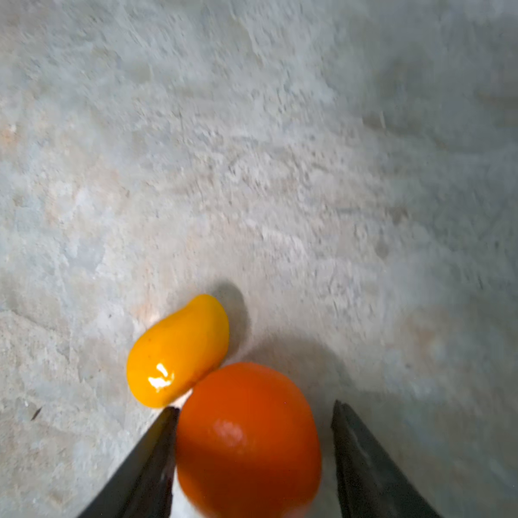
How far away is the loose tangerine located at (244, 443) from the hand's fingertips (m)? 0.022
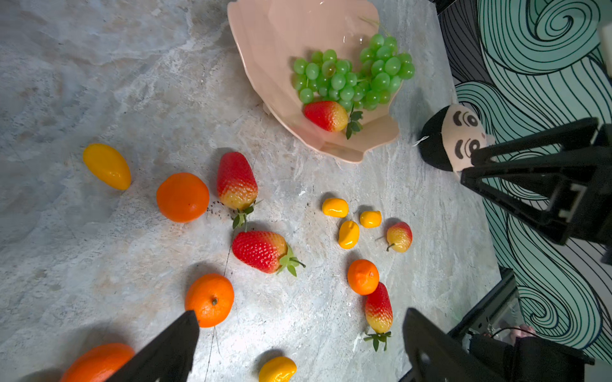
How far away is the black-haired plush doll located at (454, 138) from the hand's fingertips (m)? 0.409
